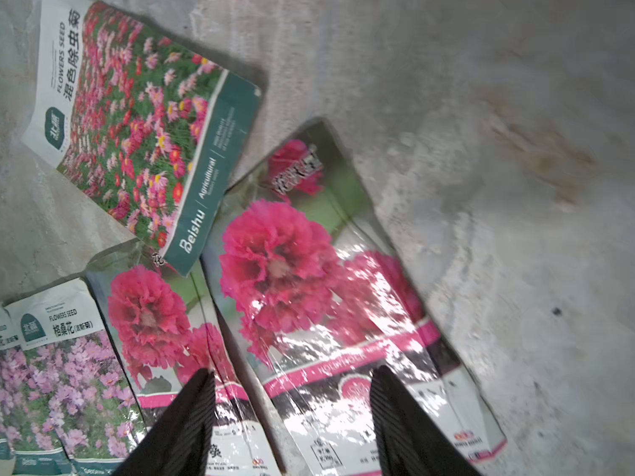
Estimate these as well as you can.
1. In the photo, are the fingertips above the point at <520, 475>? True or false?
True.
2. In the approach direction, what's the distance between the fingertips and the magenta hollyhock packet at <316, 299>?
Still 6 cm.
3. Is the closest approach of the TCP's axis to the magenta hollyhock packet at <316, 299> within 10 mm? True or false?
False
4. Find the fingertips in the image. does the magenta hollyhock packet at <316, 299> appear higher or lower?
The magenta hollyhock packet at <316, 299> is higher in the image.
